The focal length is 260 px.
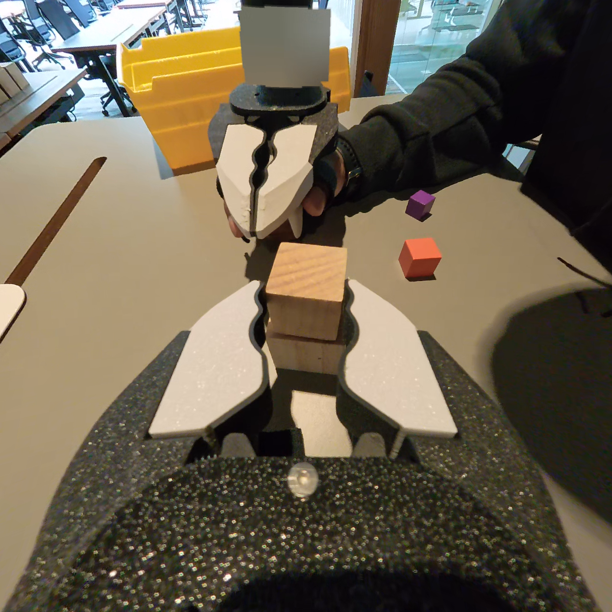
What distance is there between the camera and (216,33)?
41.5 cm

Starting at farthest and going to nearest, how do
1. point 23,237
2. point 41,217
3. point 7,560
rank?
1. point 41,217
2. point 23,237
3. point 7,560

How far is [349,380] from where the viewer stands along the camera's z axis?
75 millimetres

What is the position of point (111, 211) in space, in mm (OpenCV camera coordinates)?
(-242, -118, 319)

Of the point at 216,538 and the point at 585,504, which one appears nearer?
the point at 216,538

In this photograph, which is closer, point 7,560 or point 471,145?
point 7,560

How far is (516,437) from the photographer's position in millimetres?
64

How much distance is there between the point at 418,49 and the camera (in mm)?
3073

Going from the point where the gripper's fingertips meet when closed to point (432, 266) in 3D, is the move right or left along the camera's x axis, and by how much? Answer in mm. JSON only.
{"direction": "right", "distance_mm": 115}

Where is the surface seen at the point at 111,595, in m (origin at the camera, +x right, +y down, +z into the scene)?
(-0.028, 0.042, 0.037)

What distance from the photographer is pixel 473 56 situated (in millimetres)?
297

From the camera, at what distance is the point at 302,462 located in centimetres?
5.3

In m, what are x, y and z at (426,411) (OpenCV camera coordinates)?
(0.032, 0.028, 0.067)

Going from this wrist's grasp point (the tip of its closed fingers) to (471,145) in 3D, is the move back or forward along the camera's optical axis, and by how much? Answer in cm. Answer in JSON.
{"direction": "forward", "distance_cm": 16.9}

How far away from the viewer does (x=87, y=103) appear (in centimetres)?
327.4

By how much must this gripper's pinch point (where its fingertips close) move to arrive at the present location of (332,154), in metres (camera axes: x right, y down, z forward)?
(0.025, -0.129, 0.090)

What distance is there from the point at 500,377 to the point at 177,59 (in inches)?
24.41

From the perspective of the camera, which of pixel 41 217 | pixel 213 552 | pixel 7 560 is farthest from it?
pixel 41 217

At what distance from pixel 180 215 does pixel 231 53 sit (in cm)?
34.5

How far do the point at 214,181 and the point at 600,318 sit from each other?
43.3cm

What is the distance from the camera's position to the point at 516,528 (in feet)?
0.156

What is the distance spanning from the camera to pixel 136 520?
44mm

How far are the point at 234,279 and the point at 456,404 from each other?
21.8 cm

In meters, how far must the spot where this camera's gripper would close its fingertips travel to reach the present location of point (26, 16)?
7.051

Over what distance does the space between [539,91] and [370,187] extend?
0.202 m

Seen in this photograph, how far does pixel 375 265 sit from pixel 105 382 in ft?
0.816

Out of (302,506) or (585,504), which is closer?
(302,506)
